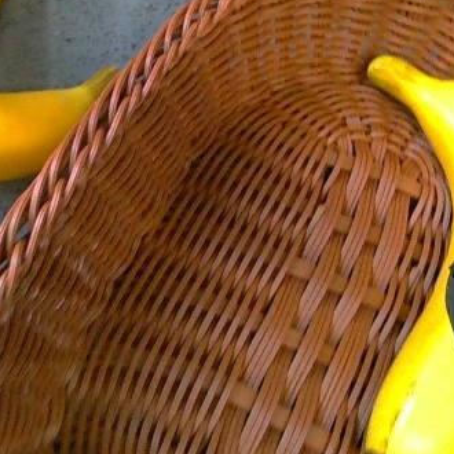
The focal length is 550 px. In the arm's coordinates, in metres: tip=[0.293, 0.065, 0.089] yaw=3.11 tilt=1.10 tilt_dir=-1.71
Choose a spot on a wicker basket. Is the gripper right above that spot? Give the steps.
Wicker basket: at (219, 259)
Spot straight below the gripper: (127, 387)
Gap right in the picture ≈ 0.035 m
Gap up in the picture ≈ 0.051 m
Picture right, in the arm's axes = (cos(yaw), sin(yaw)) = (cos(3.11), sin(3.11)) = (-1.000, 0.032)
Picture up, in the arm's axes = (-sin(yaw), cos(yaw)) = (-0.032, -1.000)
Move = gap right * picture right + gap up * picture up = 0.035 * (-1.000, 0.032) + 0.051 * (-0.032, -1.000) = (-0.037, -0.050) m
Goal = tip + move = (0.293, 0.065) + (-0.037, -0.050) = (0.256, 0.015) m
Distance to move = sqrt((-0.037)^2 + (-0.050)^2) = 0.062 m
Lined up (within 0.02 m)? 0.062 >= 0.02, so no
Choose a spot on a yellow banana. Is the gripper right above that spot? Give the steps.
Yellow banana: at (427, 420)
Spot straight below the gripper: (127, 387)
Gap right in the picture ≈ 0.101 m
Gap up in the picture ≈ -0.012 m
Picture right, in the arm's axes = (cos(yaw), sin(yaw)) = (cos(3.11), sin(3.11)) = (-1.000, 0.032)
Picture up, in the arm's axes = (-sin(yaw), cos(yaw)) = (-0.032, -1.000)
Move = gap right * picture right + gap up * picture up = 0.101 * (-1.000, 0.032) + (-0.012) * (-0.032, -1.000) = (-0.101, 0.015) m
Goal = tip + move = (0.293, 0.065) + (-0.101, 0.015) = (0.192, 0.080) m
Distance to move = sqrt((-0.101)^2 + 0.015^2) = 0.102 m
Lined up (within 0.02 m)? 0.102 >= 0.02, so no
